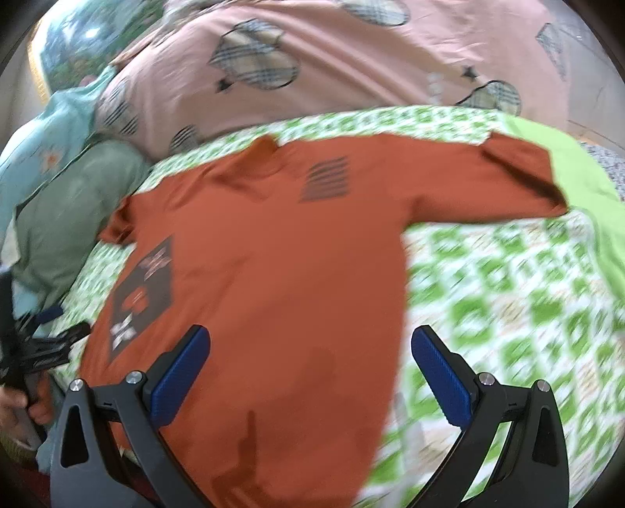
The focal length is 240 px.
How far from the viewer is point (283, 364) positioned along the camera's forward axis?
0.622 ft

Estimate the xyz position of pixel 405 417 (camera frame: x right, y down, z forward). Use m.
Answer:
(0.068, 0.114, 0.134)

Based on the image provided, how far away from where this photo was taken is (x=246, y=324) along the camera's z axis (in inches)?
9.12

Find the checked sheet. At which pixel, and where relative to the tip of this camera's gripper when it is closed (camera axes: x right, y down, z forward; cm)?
(508, 312), offset (17.0, 1.1, 2.3)

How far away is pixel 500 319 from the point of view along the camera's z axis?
0.152m

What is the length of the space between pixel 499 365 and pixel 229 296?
27.7 cm

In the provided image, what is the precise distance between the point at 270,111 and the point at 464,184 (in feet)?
1.456

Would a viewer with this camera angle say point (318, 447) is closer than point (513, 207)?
Yes

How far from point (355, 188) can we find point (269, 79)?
35.2 cm

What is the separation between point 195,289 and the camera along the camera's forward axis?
0.942ft

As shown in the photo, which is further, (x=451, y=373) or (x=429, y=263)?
(x=429, y=263)

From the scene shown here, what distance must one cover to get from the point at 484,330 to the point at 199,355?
202 mm

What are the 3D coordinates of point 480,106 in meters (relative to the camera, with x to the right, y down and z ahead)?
(0.386, -0.343, 0.359)

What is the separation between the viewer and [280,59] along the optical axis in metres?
0.376

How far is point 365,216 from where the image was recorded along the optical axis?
0.268 metres

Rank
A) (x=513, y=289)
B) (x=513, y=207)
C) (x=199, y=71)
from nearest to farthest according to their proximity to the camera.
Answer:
(x=513, y=289) < (x=513, y=207) < (x=199, y=71)

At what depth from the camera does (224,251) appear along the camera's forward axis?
31.9 cm

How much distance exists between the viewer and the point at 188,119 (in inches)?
19.47
